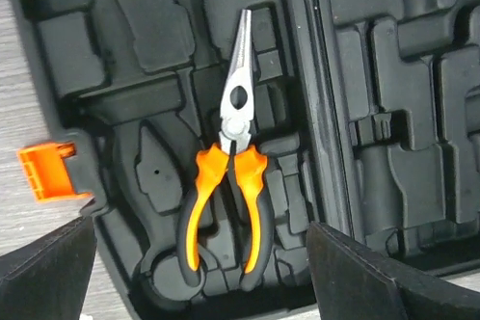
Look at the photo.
If a tracker's offset is estimated x minus true x (rightward positive), and it put the estimate on the small orange latch at (41, 160) when the truth was the pliers at (238, 95), is the offset negative or positive? negative
Which side of the frame, left or right, would you cut away to lose the small orange latch at (41, 160) while keeping the pliers at (238, 95)? left
